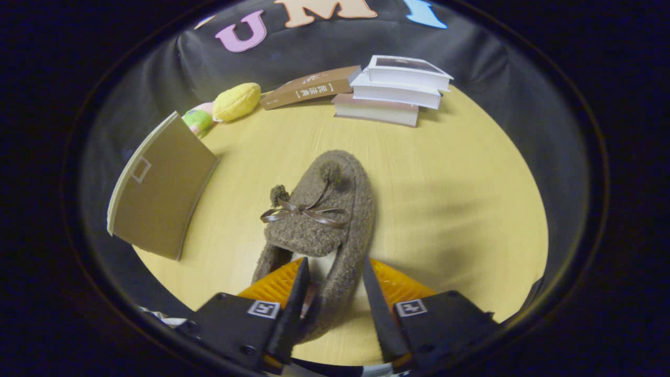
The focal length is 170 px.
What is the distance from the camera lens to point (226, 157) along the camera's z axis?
1.057 ft

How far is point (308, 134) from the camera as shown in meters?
0.302

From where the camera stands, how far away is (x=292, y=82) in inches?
15.83

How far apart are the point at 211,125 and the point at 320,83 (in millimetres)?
459

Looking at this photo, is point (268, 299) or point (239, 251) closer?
point (268, 299)

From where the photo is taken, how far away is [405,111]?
25.6 centimetres

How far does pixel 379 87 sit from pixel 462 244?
1.032ft

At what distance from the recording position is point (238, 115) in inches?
15.57

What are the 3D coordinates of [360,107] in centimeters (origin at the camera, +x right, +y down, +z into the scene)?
(4.1, -19.2, 28.8)

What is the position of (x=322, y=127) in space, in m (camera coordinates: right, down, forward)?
(-0.032, -0.148, 0.305)

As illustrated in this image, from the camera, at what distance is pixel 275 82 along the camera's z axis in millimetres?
626

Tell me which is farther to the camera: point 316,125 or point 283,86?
point 283,86

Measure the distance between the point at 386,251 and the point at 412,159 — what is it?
15.0cm

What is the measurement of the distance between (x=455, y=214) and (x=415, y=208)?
5.3cm

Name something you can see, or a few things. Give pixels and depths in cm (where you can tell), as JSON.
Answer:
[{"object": "yellow bench", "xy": [445, 209], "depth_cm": 18.0}, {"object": "brown cardboard panel", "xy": [159, 188]}]

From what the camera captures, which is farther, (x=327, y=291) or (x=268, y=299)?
(x=327, y=291)

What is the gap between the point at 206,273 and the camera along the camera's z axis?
189 mm

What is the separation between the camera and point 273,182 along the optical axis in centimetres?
25.1
